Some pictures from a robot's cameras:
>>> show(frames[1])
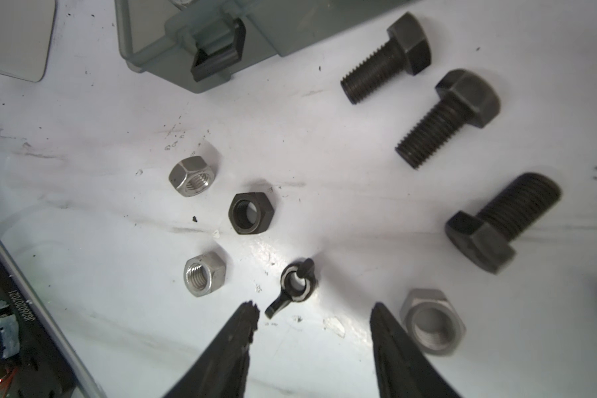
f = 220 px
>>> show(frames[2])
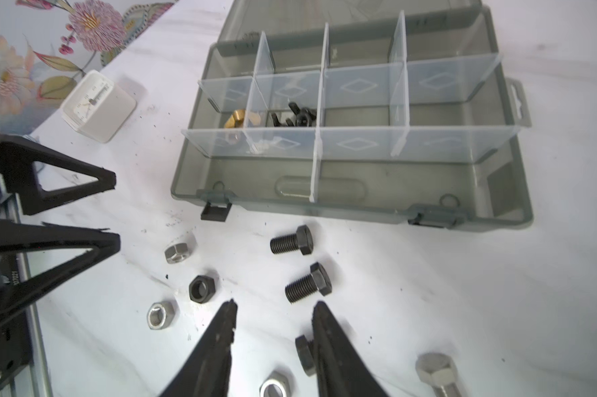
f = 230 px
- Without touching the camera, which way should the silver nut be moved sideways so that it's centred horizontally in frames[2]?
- right
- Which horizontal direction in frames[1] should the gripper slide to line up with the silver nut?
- right
